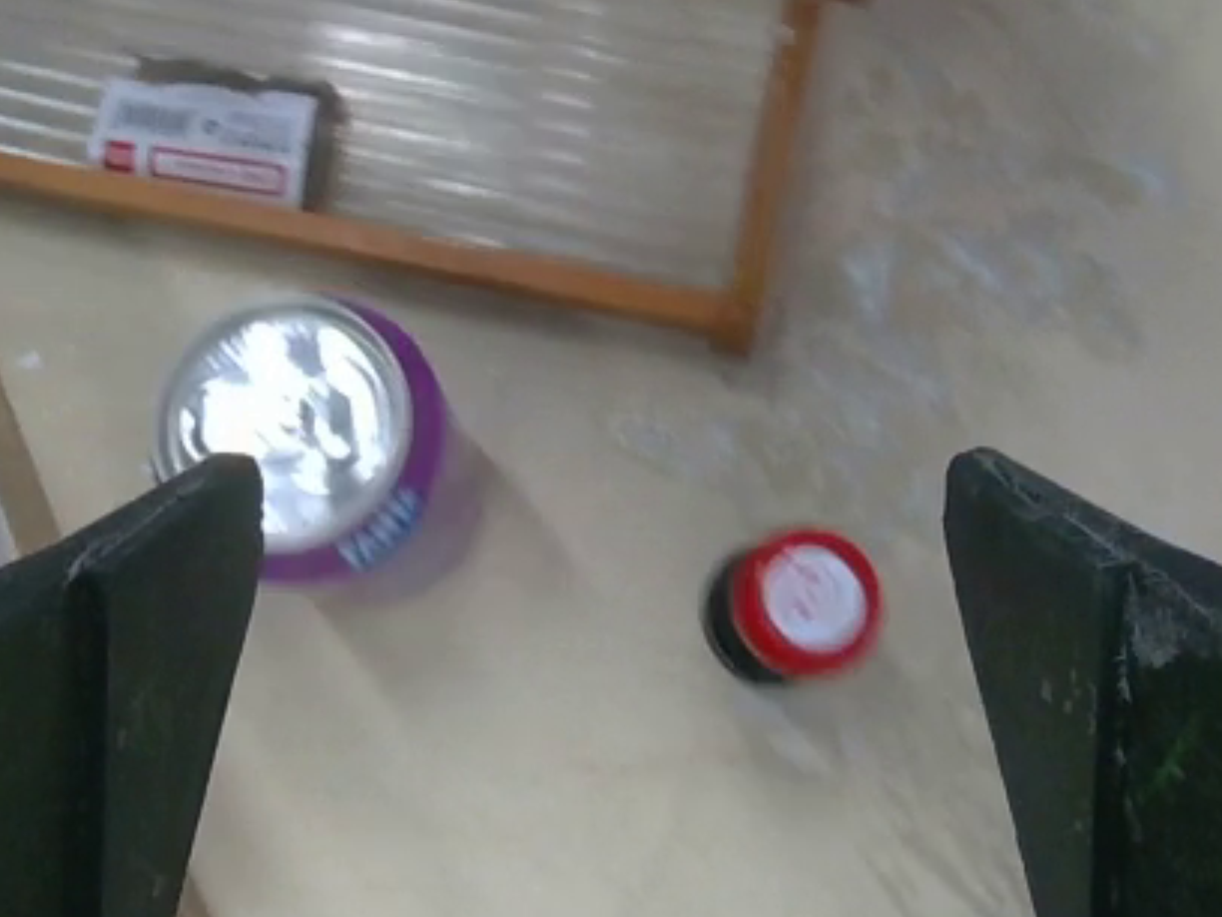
1. Is the breadth of the white barcode sticker at column 208, row 136 smaller than 50 mm?
Yes.
2. Tell me which of the can at column 306, row 385 and the white barcode sticker at column 208, row 136 is more distant from the lens.
The white barcode sticker.
3. What is the longest measurement of the white barcode sticker at column 208, row 136?
70 mm.
